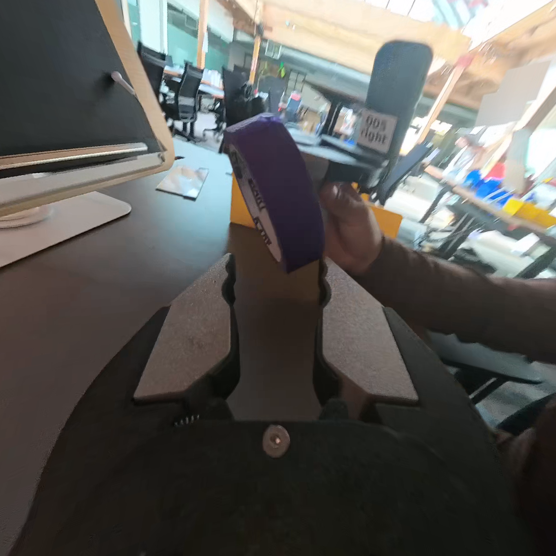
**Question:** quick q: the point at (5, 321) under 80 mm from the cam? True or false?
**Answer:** false

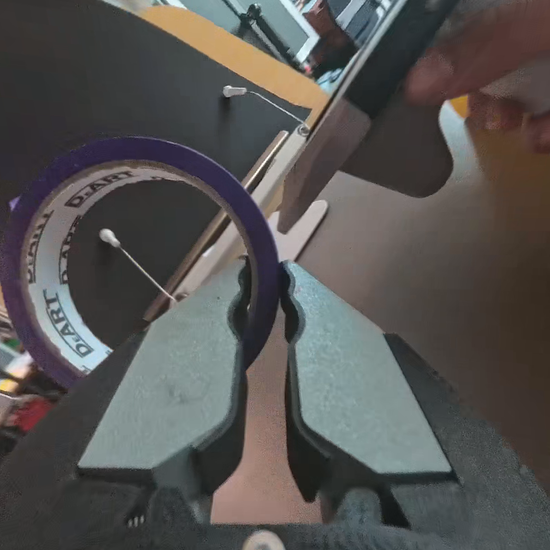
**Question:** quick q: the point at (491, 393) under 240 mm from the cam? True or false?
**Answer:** true

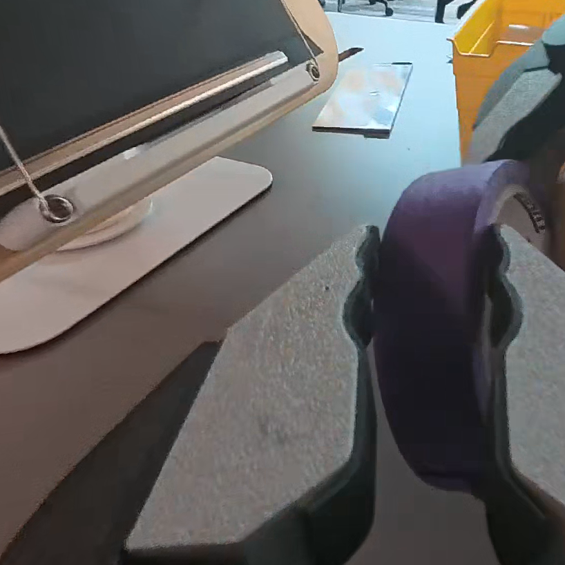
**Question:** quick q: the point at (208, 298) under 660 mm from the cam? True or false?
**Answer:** true

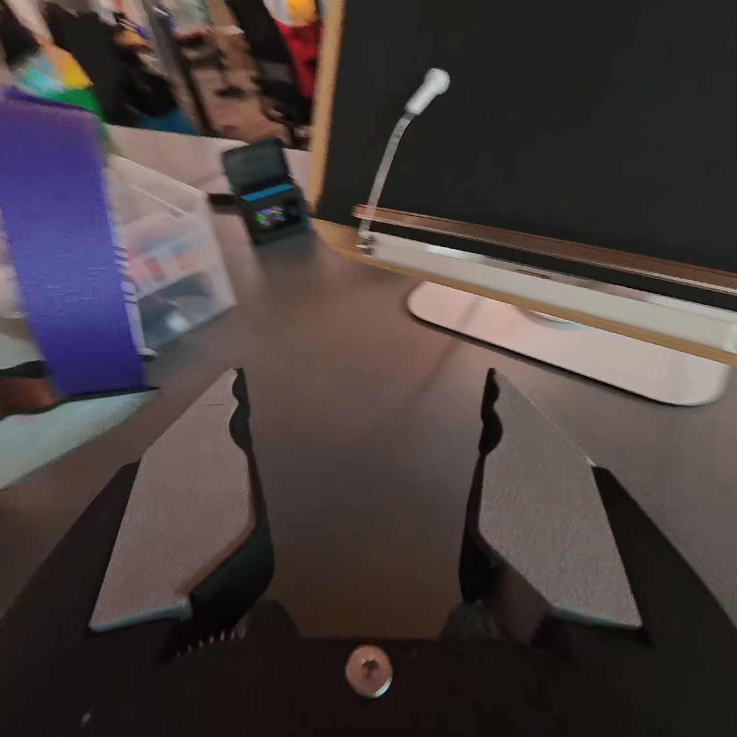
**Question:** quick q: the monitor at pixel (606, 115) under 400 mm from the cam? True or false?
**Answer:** true

